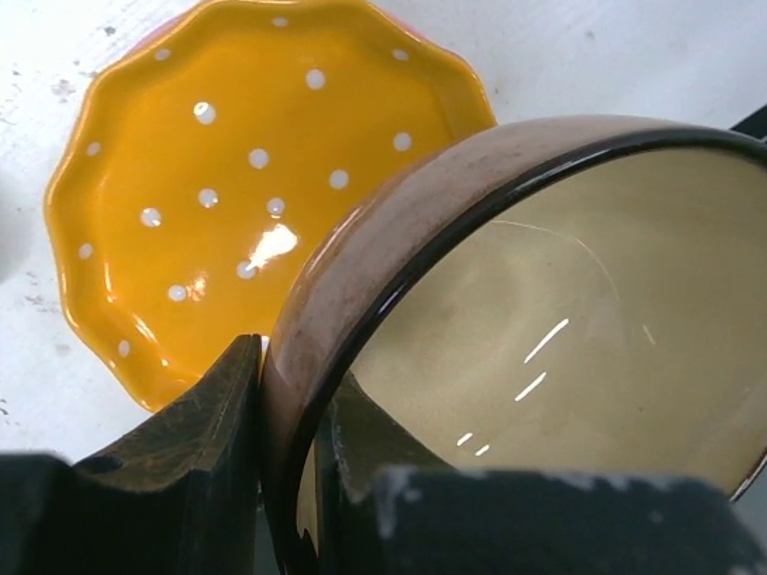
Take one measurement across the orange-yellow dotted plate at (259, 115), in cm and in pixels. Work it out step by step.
Real size ≈ 17.2 cm
Opposite edges: (67, 312), (386, 17)
Size in pixels = √((386 − 67)² + (312 − 17)²) = 434 px
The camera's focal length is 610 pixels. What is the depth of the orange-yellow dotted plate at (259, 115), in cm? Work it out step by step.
Distance = focal length × real size / size in pixels = 610 × 17.2 / 434 = 24.2 cm
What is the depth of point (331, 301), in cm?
9.8
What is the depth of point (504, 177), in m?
0.090
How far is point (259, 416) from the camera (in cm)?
11.1
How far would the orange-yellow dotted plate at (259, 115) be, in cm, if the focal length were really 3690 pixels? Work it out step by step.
Distance = focal length × real size / size in pixels = 3690 × 17.2 / 434 = 146.2 cm
